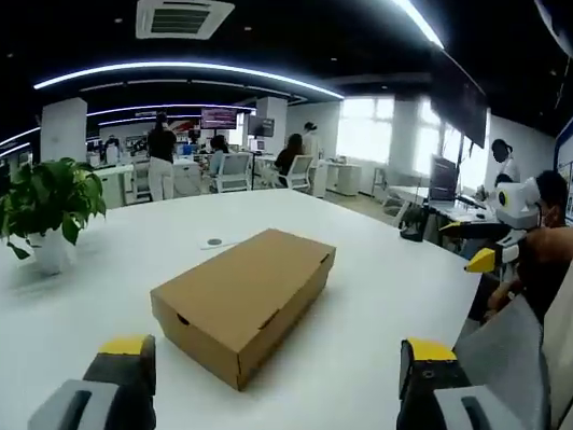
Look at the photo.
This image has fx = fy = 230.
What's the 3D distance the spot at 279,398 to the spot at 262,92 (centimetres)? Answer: About 642.4 cm apart.
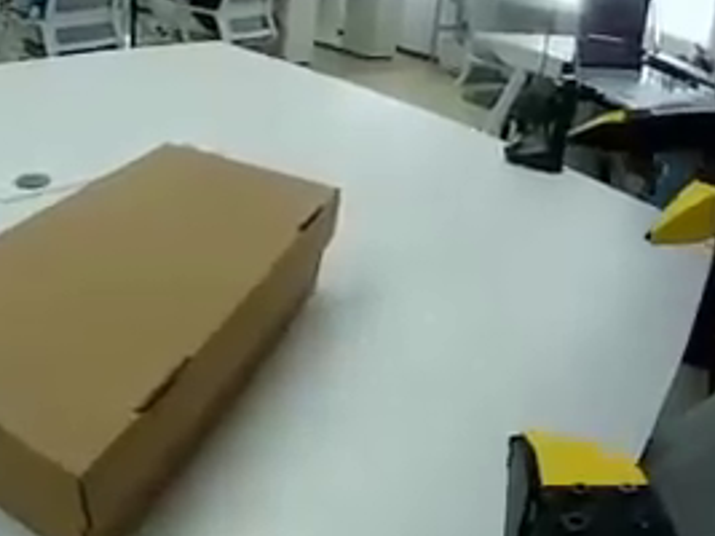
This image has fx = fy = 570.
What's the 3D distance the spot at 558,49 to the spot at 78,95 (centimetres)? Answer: About 203.8 cm apart.
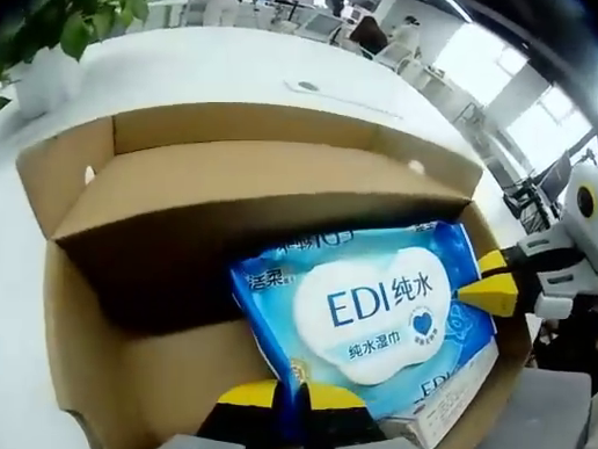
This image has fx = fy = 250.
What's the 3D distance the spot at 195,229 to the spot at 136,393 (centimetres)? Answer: About 10.5 cm apart.
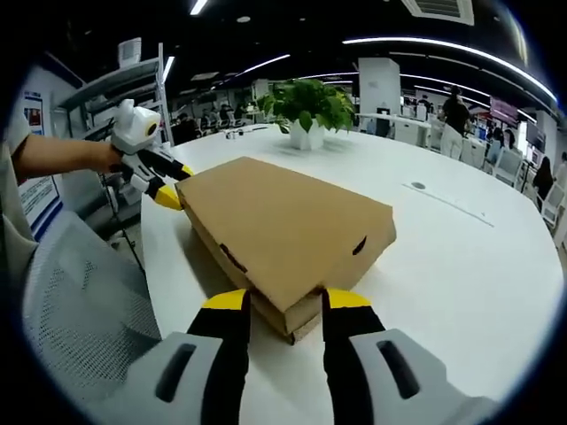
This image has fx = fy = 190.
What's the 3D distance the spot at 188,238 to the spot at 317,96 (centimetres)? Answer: About 59.3 cm apart.
